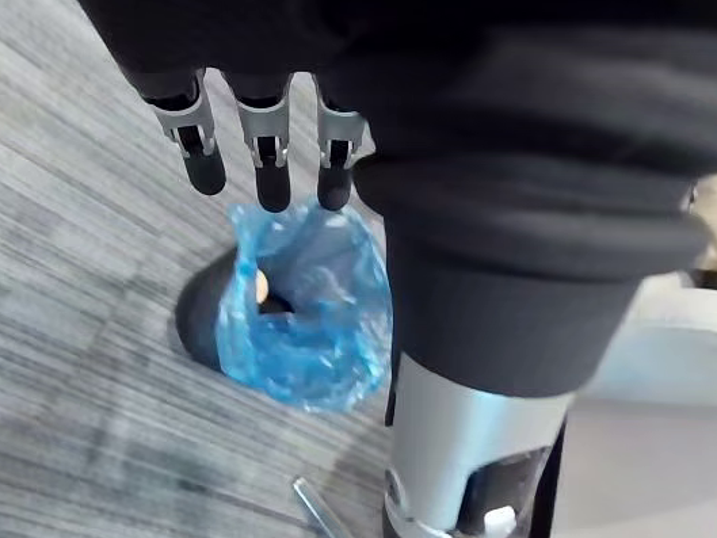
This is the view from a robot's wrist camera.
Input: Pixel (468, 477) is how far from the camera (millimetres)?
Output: I'd estimate 82 mm.
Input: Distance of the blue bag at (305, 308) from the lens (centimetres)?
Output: It's roughly 62 cm from the lens.
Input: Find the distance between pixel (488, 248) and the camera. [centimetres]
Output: Approximately 6 cm.
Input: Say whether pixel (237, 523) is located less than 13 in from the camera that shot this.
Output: no
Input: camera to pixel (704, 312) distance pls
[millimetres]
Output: Pixel (704, 312) sits about 506 mm away.
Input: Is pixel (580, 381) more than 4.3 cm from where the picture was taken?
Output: yes
